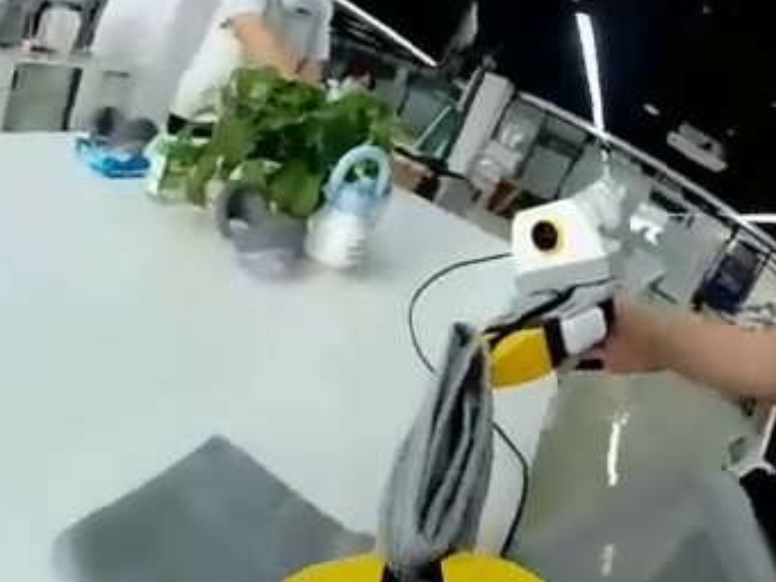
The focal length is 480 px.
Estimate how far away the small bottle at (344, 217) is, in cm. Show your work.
True size ≈ 20.8 cm
Edge pixels: (325, 264), (375, 146)
Size in the image = √((375 − 325)² + (264 − 146)²) = 128 px
Depth = focal length × true size ÷ size in the image = 480 × 20.8 ÷ 128 = 78.0 cm
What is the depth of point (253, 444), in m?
0.372
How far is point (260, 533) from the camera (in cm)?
29.8
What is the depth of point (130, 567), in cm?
22.3
